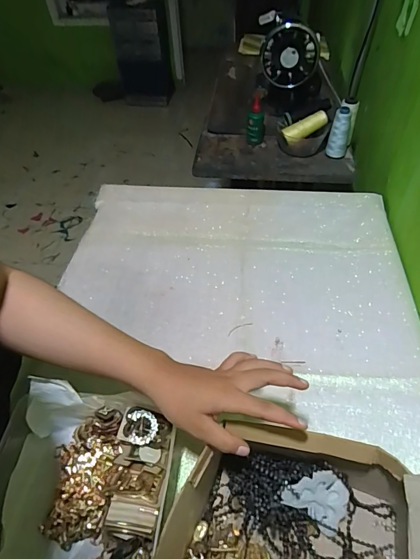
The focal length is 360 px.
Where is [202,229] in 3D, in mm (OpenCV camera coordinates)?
(-13, -101, 713)

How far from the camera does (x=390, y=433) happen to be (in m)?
0.45

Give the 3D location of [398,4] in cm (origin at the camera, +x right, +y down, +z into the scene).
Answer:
(37.4, -54.9, 69.4)

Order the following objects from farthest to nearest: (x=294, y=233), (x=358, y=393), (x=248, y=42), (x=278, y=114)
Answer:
(x=248, y=42) → (x=278, y=114) → (x=294, y=233) → (x=358, y=393)

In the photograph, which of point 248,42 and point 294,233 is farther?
point 248,42

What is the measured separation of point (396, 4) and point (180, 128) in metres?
1.90

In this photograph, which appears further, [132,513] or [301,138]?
[301,138]

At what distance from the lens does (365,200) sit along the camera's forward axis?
73.2cm

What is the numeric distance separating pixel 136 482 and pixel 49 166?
81.52 inches

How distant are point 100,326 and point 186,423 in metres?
0.13

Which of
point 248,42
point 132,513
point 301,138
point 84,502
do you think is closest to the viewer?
point 132,513

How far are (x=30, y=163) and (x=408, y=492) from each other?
7.568 feet

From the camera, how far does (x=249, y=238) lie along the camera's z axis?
2.289 feet

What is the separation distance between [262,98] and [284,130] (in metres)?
0.23

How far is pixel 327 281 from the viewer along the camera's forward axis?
611 millimetres

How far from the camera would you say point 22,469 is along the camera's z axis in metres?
0.43

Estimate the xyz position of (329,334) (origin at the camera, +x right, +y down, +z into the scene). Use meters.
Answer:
(0.185, 0.084, 0.549)

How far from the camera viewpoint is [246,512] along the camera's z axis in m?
0.40

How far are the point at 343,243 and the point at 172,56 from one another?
2366mm

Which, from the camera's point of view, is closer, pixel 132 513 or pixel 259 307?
pixel 132 513

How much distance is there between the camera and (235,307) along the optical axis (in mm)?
591

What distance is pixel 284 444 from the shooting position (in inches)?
14.27

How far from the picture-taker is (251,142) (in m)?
0.90
